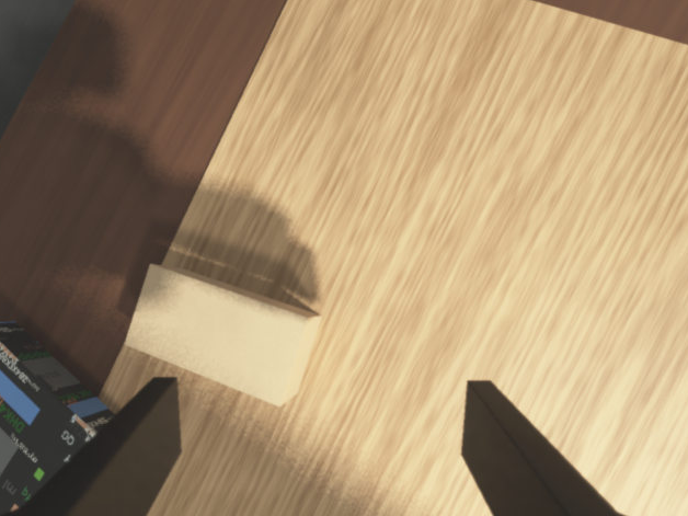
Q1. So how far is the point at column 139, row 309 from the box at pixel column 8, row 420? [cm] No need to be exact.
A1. approximately 9 centimetres

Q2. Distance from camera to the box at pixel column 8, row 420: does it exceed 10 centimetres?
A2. yep

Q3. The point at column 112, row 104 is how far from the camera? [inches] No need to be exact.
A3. approximately 9 inches

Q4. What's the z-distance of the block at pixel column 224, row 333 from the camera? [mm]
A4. approximately 174 millimetres

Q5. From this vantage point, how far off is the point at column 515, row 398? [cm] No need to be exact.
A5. approximately 18 centimetres

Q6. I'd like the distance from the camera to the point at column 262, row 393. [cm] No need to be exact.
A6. approximately 17 centimetres

